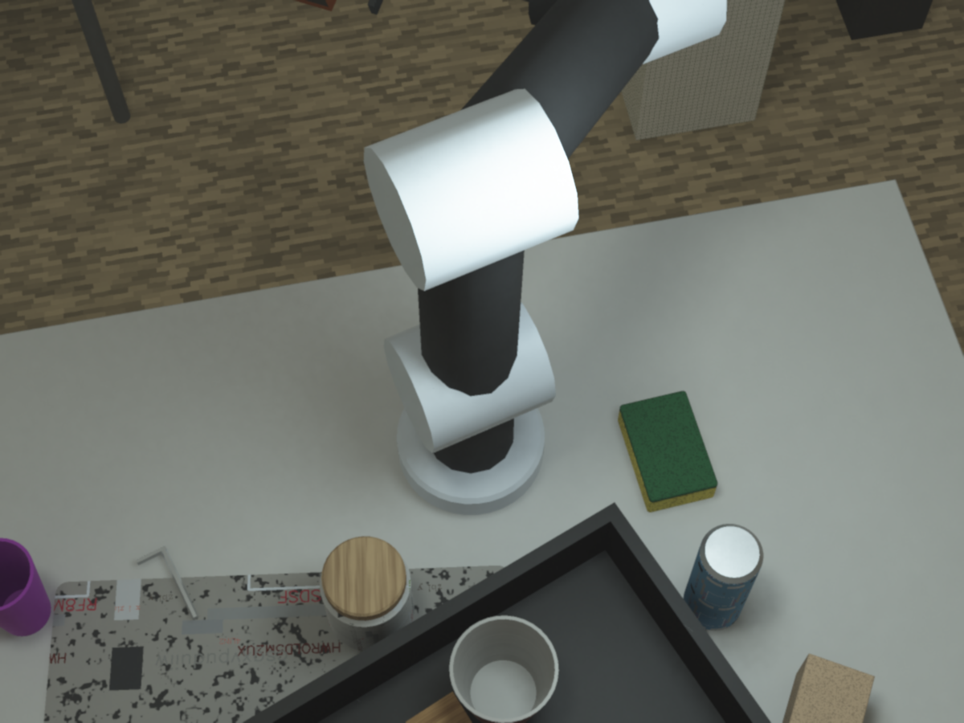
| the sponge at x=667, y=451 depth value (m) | 1.45 |
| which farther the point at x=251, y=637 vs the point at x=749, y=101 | point at x=749, y=101 |
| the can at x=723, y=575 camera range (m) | 1.28 |
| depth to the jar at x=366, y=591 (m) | 1.32 |
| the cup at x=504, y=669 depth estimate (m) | 1.38 |
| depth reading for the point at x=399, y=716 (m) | 1.36 |
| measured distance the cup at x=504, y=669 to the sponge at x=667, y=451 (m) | 0.25 |
